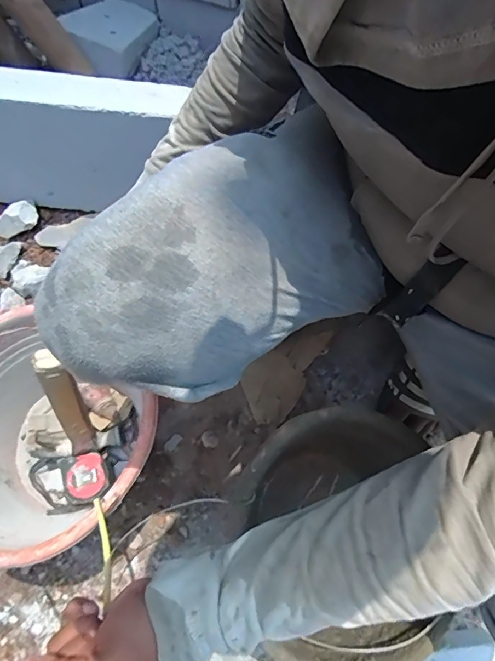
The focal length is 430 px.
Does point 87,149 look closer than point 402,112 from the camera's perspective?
No

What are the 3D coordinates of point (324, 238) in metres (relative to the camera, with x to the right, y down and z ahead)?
(0.067, -0.079, 0.372)

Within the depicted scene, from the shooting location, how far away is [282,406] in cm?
70.1

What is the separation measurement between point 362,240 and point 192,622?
0.328 m

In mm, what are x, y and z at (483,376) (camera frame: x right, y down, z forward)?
(218, 43, 400)

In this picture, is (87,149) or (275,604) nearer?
(275,604)

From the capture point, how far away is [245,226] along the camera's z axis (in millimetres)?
325

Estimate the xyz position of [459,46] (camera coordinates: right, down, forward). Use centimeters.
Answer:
(9.5, -12.7, 19.4)

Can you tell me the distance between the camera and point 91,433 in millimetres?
612

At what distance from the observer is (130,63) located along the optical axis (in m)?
0.933

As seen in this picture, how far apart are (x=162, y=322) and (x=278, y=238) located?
0.116 m

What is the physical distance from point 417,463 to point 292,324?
0.481 ft

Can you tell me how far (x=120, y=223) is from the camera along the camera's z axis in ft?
0.995

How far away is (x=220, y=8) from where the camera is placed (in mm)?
915

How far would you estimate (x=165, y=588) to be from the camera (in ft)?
1.005

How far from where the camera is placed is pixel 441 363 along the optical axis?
422mm

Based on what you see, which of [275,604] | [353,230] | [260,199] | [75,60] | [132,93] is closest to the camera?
[275,604]

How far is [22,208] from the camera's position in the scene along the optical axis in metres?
0.729

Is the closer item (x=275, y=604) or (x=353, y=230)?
(x=275, y=604)

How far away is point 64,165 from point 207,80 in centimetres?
31.2

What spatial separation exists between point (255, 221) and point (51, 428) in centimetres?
48.1

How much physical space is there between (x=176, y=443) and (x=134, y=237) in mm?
477

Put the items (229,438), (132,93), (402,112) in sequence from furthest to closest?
(229,438) > (132,93) > (402,112)
